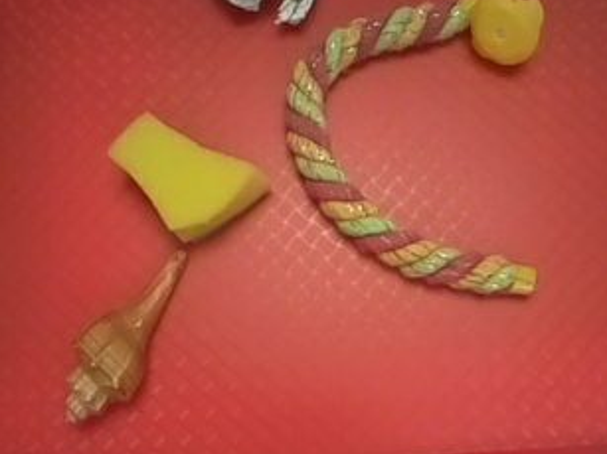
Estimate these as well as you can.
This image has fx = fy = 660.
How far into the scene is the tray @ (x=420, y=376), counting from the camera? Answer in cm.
28.2 cm
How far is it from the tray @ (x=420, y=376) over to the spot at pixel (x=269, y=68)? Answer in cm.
15.9 cm
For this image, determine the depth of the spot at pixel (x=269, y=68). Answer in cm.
31.9 cm
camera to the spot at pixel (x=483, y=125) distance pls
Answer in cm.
30.7 cm
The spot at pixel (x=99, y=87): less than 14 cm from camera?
no
